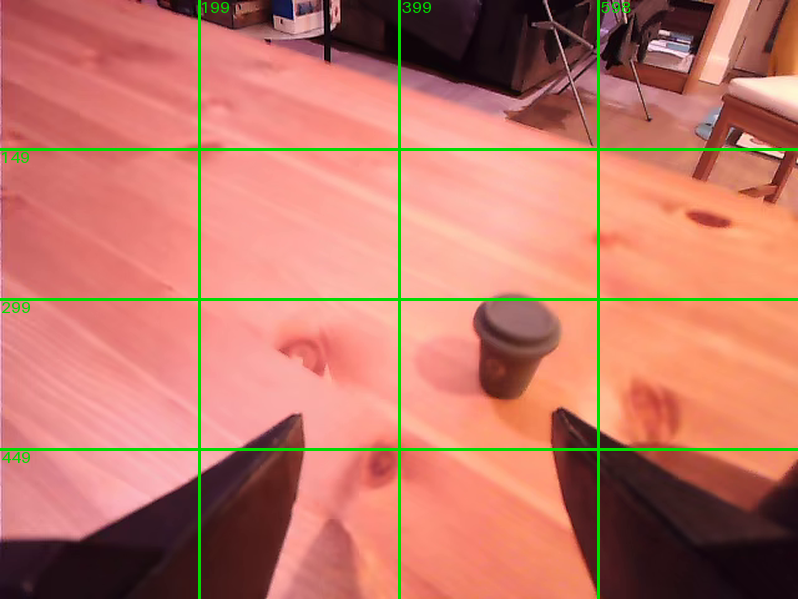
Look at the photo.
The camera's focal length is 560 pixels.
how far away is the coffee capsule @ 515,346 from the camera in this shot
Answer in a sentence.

The camera sees the coffee capsule @ 515,346 at a depth of 22.7 cm.

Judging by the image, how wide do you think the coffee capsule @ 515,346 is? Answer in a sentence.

The width across the coffee capsule @ 515,346 works out to 3.2 cm.

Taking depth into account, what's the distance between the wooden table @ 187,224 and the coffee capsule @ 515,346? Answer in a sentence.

The distance from the wooden table @ 187,224 to the coffee capsule @ 515,346 is 22.2 cm.

